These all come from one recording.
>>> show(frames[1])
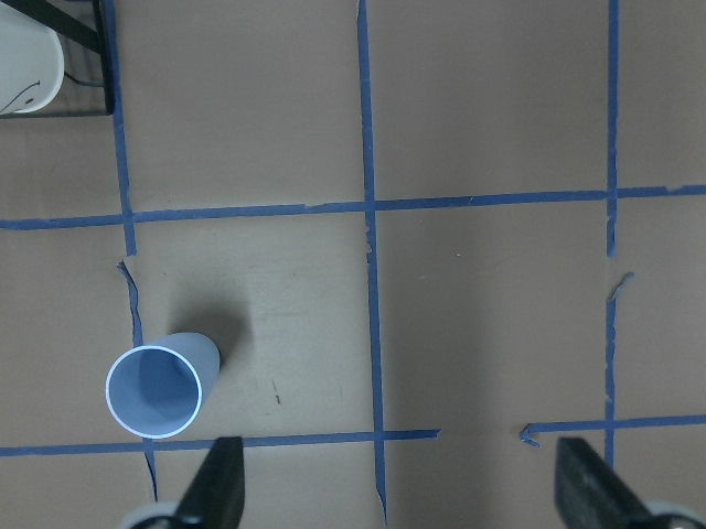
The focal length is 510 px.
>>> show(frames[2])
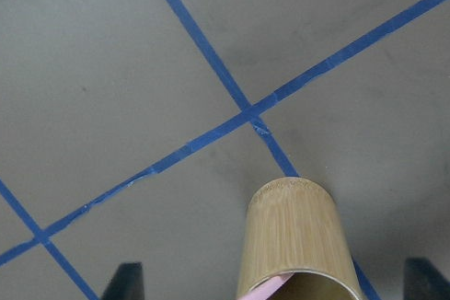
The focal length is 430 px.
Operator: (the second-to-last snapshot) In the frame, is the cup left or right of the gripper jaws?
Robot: left
